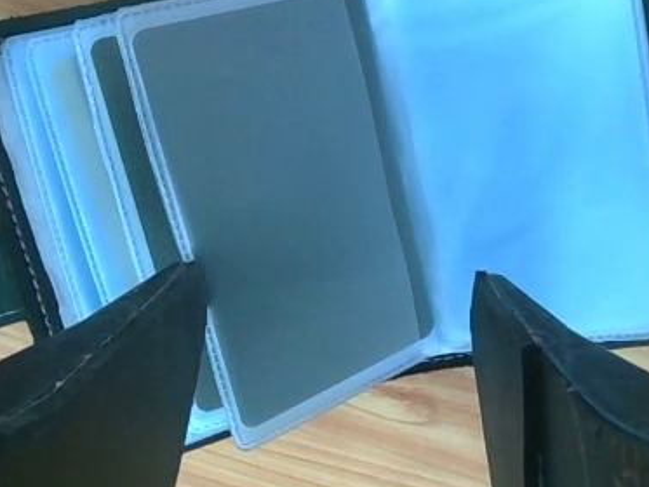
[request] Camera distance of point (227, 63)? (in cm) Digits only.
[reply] 14.5
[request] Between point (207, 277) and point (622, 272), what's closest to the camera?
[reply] point (207, 277)
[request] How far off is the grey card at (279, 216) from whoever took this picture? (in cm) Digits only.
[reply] 15.4
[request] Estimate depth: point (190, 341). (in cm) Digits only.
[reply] 14.1
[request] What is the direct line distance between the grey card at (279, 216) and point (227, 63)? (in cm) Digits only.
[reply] 3.2
